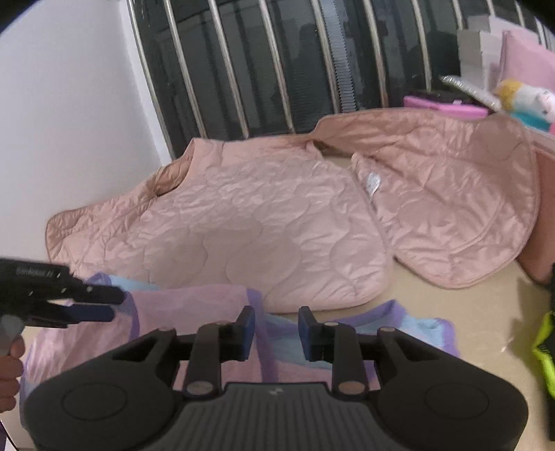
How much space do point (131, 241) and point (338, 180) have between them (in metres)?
0.384

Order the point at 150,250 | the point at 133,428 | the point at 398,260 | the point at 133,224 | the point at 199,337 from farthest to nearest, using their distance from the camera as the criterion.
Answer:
1. the point at 133,224
2. the point at 150,250
3. the point at 398,260
4. the point at 199,337
5. the point at 133,428

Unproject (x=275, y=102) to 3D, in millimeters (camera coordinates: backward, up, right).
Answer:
(-675, 440, -6)

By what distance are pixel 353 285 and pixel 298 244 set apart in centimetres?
9.6

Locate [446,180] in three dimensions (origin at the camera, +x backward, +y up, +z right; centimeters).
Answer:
(-32.0, 10.8, 25.6)

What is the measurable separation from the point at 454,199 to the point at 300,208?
229 mm

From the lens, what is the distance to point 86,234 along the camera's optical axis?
1.684 feet

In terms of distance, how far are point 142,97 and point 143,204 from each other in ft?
1.713

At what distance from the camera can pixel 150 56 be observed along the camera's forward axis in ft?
1.891

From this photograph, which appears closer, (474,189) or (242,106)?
(474,189)

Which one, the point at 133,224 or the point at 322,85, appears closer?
the point at 133,224

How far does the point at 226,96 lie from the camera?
2.296ft

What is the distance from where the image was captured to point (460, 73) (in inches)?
16.94

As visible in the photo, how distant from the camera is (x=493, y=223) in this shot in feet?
0.721

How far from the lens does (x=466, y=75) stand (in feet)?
1.286

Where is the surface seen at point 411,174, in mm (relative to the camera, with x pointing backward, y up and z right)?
(-397, 135, 236)

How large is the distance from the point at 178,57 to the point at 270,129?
0.366 metres

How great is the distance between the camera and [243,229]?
0.368 meters

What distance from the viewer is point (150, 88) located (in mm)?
619

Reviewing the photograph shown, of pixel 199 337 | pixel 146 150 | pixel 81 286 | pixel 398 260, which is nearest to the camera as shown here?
pixel 199 337

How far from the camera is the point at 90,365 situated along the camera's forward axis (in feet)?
0.178

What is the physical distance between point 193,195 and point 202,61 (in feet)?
1.512

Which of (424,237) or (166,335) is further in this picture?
(424,237)
